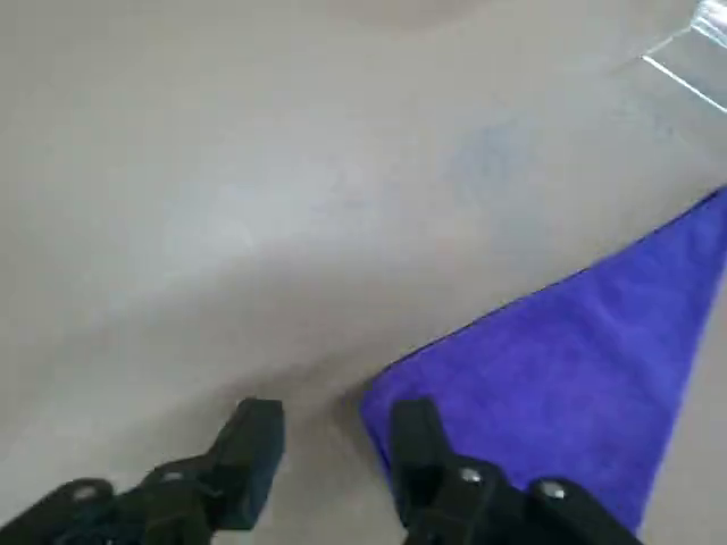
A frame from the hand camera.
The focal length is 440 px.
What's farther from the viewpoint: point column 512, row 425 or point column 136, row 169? Point column 512, row 425.
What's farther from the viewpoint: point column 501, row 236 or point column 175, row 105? Point column 501, row 236.
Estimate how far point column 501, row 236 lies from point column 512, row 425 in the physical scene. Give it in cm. 11.1 centimetres.
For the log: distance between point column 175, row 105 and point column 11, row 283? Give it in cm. 11.8 centimetres.
